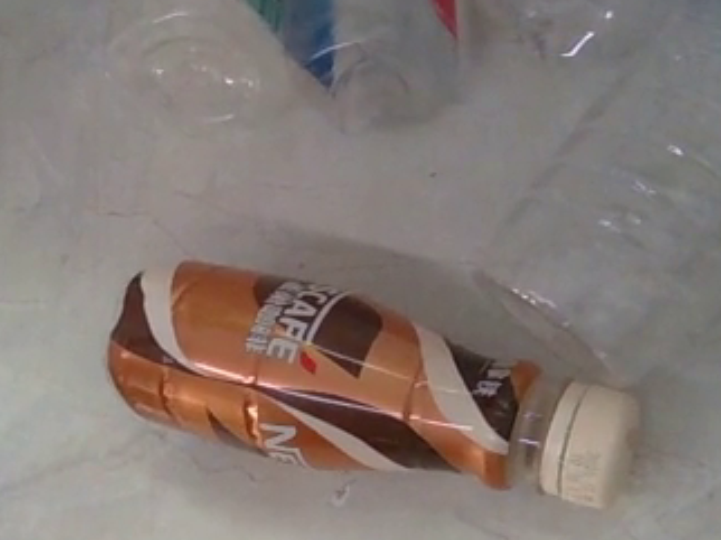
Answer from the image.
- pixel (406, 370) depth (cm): 24.9
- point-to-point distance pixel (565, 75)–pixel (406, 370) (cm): 12.1
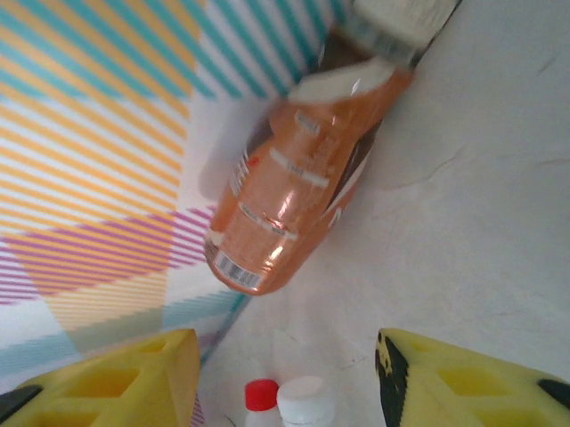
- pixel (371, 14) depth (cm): 12.4
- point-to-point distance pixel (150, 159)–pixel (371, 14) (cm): 11.5
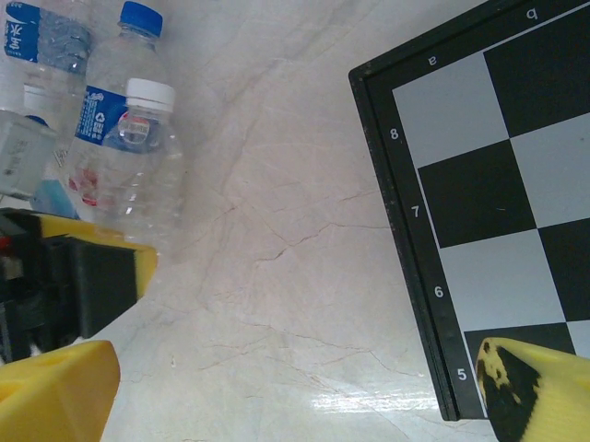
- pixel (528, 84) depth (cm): 14.8
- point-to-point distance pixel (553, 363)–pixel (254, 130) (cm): 23.2
